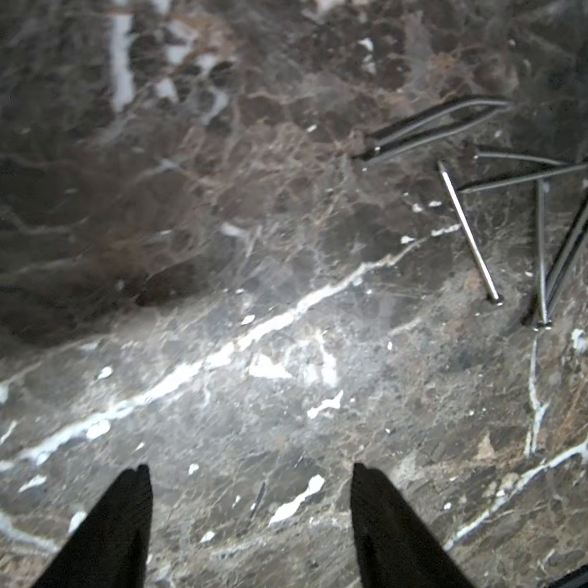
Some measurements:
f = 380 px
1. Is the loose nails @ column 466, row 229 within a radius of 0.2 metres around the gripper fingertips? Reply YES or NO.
YES
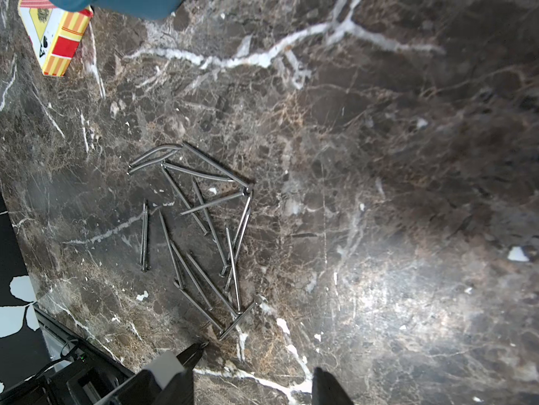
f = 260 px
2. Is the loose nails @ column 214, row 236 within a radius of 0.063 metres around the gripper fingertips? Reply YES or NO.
NO
